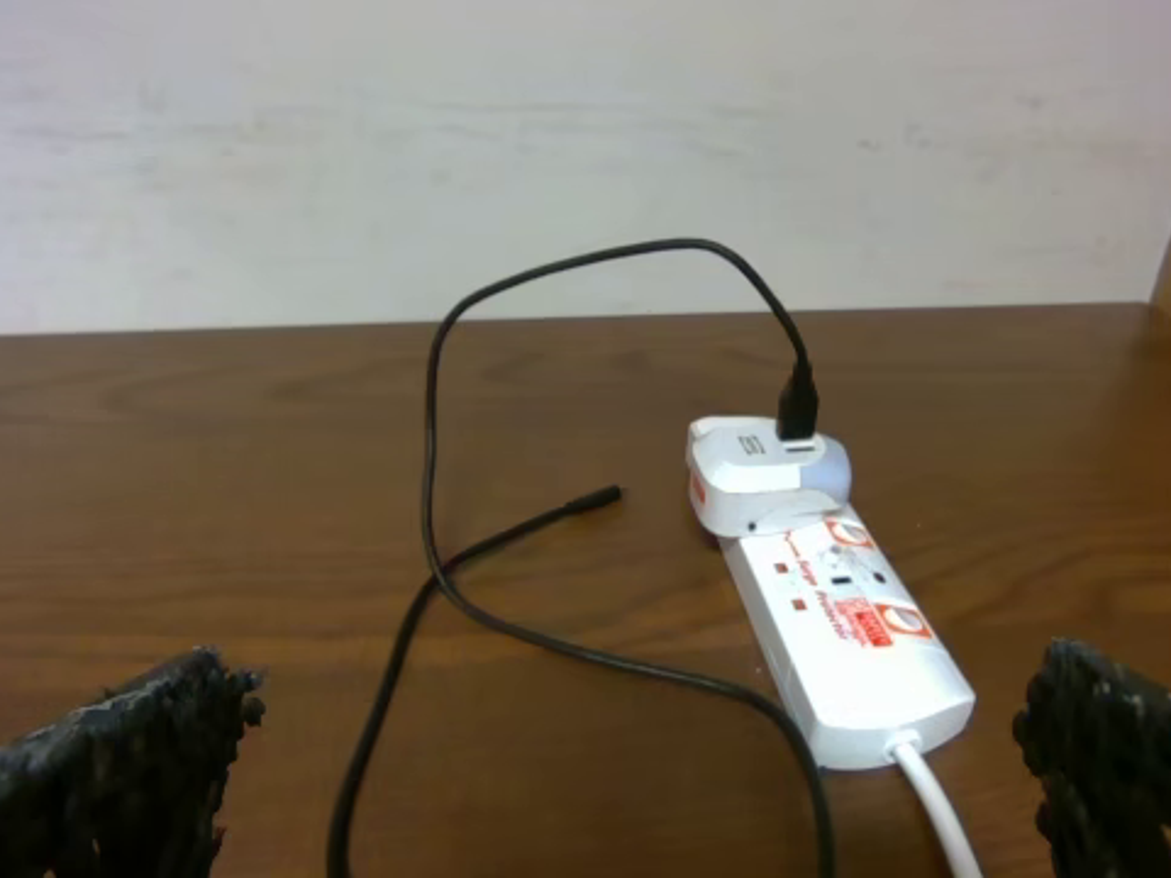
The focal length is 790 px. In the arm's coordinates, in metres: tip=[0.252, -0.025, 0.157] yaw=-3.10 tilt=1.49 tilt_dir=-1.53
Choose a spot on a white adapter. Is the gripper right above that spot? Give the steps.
White adapter: pixel (764, 464)
Where the gripper would land: below the picture
Error right in the picture ≈ 0.064 m
Error up in the picture ≈ 0.234 m
Picture right, in the arm's axes = (cos(yaw), sin(yaw)) = (cos(-3.10), sin(-3.10)) = (-0.999, -0.042)
Picture up, in the arm's axes = (-sin(yaw), cos(yaw)) = (0.042, -0.999)
Move = error right · picture right + error up · picture up = 0.064 · (-0.999, -0.042) + 0.234 · (0.042, -0.999) = (-0.054, -0.236) m
Target = tip + move = (0.252, -0.025) + (-0.054, -0.236) = (0.198, -0.261) m
Length of the move = √((-0.054)² + (-0.236)²) = 0.242 m
Lined up (within 0.02 m)? 0.242 ≥ 0.02, so no
